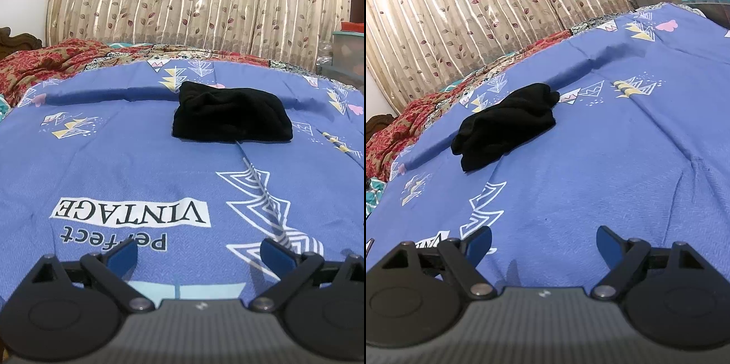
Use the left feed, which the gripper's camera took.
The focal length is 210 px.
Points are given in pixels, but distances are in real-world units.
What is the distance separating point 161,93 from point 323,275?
565 millimetres

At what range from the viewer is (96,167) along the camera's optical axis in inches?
10.11

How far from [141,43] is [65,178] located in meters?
1.226

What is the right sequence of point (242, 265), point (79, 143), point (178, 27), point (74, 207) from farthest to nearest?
point (178, 27)
point (79, 143)
point (74, 207)
point (242, 265)

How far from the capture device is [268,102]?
333 millimetres

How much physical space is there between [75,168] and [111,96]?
378mm

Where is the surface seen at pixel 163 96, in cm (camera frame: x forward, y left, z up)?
(54.6, 5.5, 23.7)

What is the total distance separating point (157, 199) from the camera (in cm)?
21.3

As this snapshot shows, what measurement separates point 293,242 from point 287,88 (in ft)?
1.977

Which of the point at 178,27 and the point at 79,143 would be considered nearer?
the point at 79,143

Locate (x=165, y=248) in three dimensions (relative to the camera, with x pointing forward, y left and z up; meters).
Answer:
(0.161, 0.014, -0.052)

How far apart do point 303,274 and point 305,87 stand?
2.462 feet

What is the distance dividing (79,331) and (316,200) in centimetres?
25.3

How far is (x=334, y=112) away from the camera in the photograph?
0.552 metres

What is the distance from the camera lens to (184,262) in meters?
0.150

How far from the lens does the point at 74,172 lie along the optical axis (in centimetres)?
24.5

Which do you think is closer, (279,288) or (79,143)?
(279,288)

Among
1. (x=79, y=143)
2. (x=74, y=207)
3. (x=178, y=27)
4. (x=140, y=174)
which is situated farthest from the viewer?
(x=178, y=27)

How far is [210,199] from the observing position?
0.214 m

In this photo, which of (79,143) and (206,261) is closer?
(206,261)

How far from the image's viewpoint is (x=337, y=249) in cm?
14.6

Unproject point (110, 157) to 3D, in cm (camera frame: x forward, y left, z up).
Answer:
(28.0, 10.0, 3.6)

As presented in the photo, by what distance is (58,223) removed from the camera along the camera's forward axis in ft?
0.572
